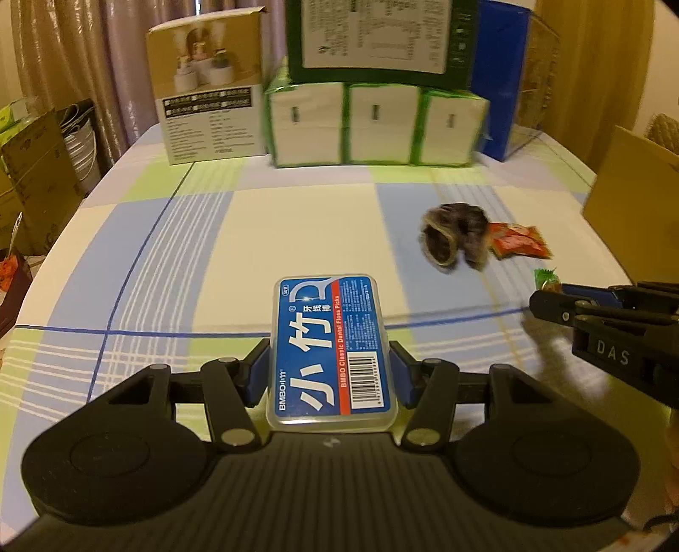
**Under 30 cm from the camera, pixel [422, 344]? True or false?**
true

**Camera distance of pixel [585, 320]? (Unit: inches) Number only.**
4.4

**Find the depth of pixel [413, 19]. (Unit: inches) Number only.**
9.3

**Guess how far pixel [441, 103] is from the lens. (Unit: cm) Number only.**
30.1

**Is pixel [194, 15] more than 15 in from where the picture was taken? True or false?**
true

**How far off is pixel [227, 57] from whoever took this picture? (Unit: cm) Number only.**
27.4

